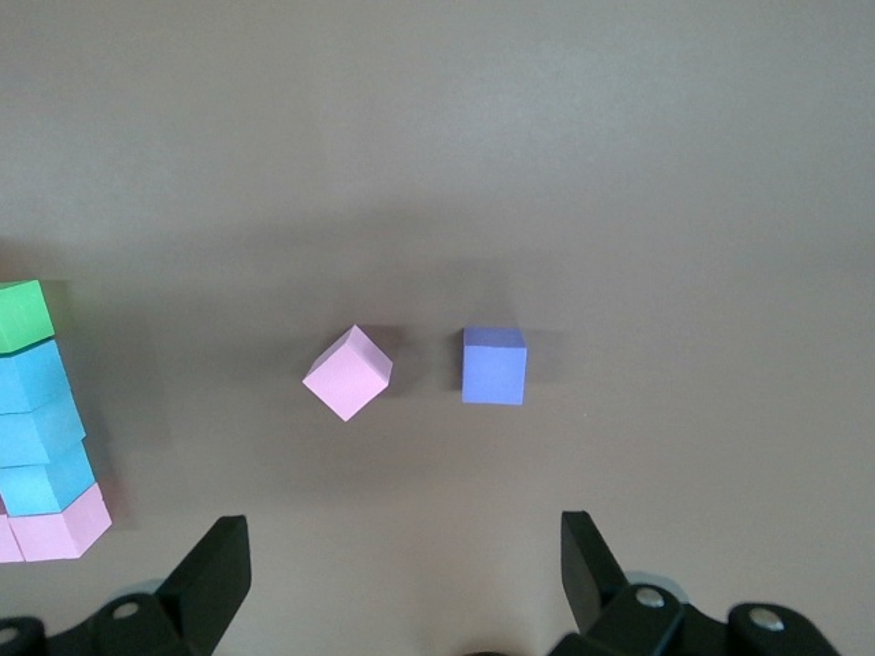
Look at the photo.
If the green block located at [25, 321] and the pink block located at [353, 369] were swept leftward together in the camera's view, which of the pink block located at [353, 369] or the green block located at [25, 321] would be at the back, liable to be bumped from behind? -> The pink block
If I put my fingers on the left side of the green block located at [25, 321], from the camera's view, are they between the green block located at [25, 321] and the light blue block located at [494, 361]? -> No
